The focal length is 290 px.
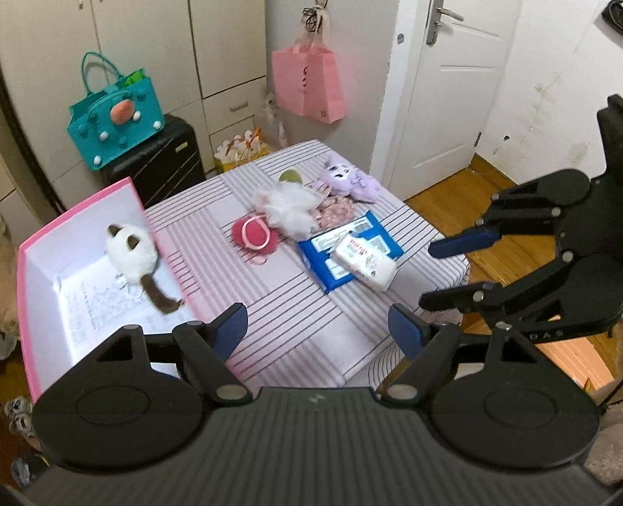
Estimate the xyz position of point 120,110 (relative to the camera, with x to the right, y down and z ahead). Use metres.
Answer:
(-0.537, -0.361, 0.614)

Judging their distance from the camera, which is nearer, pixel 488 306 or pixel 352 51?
pixel 488 306

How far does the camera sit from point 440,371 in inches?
2.57

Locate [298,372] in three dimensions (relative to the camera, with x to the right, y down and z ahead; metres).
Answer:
(-0.017, 0.141, 0.290)

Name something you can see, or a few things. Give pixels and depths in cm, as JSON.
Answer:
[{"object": "blue packet", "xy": [319, 264], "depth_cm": 36.1}, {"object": "purple plush", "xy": [346, 179], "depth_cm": 44.3}, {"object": "white tissue pack", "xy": [366, 262], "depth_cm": 35.0}, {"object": "pink round pouch", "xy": [252, 235], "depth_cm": 36.9}, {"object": "fluffy white plush", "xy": [289, 208], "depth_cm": 35.6}, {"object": "pink box", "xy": [78, 233], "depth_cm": 30.2}]

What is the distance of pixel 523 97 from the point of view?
3.657 ft

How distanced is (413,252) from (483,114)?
4.526ft

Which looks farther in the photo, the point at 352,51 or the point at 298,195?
the point at 352,51

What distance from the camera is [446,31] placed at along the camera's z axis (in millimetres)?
716

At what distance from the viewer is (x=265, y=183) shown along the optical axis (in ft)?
1.570

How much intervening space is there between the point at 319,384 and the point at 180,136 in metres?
0.859

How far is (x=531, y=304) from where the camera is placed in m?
0.124

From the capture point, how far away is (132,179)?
766mm

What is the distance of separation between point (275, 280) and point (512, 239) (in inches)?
56.18

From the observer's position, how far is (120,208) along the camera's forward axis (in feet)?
1.087

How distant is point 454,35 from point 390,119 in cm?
42.6

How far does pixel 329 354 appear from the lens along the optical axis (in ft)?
0.999

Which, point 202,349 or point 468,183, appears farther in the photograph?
point 468,183
